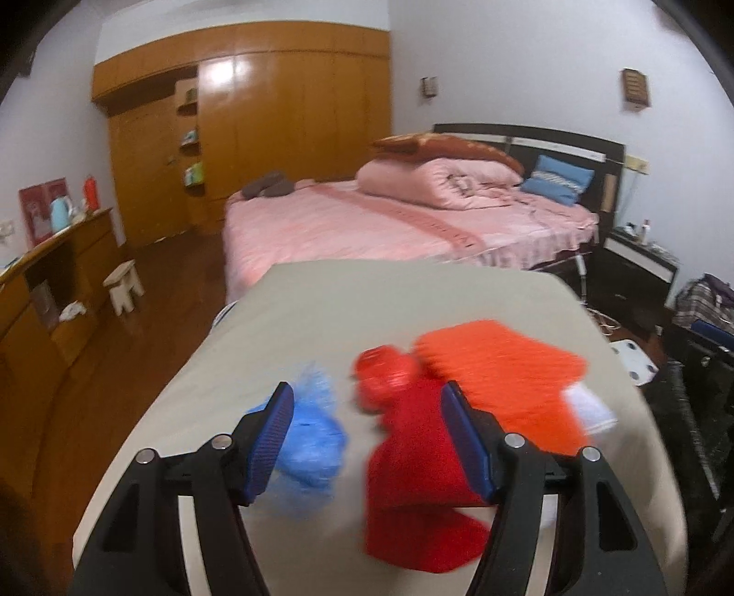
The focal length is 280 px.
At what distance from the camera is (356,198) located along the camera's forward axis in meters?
1.35

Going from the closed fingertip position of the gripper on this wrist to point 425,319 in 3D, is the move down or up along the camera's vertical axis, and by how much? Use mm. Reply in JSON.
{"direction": "up", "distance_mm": 26}

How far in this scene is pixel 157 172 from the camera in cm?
234.3

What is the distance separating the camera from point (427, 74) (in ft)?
7.09

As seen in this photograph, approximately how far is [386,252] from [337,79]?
119.95 inches

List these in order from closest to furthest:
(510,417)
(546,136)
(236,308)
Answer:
1. (510,417)
2. (236,308)
3. (546,136)

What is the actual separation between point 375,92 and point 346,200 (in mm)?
2539

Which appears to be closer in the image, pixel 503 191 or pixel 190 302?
pixel 503 191

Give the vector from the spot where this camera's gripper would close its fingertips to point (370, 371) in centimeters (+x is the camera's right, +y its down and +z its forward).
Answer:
(0.4, 1.4, 10.0)

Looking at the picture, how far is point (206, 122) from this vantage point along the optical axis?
2.05 meters

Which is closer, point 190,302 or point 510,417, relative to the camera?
point 510,417

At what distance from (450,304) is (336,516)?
304 mm

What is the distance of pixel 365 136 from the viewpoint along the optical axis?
294.0 cm

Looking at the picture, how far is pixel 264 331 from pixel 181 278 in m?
1.91

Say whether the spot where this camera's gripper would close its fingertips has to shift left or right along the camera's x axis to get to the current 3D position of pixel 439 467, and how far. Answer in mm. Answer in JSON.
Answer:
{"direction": "right", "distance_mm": 42}

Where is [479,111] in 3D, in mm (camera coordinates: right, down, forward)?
(994, -1783, 1868)

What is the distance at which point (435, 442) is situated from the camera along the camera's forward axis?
157 mm

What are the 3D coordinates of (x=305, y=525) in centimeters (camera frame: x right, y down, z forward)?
(-4.2, 14.5, 14.9)

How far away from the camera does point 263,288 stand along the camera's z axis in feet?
1.42

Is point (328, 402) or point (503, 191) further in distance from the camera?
point (503, 191)

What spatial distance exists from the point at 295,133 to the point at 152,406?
318.1cm

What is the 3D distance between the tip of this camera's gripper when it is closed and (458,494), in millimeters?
81

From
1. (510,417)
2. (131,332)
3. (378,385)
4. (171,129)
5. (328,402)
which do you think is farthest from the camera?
(171,129)

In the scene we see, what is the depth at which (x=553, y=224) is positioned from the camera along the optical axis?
1.08 meters

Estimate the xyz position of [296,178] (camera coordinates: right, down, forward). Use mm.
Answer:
(-790, -1516, 2843)

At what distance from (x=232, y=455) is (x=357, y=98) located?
3638 millimetres

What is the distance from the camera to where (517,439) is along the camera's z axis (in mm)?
69
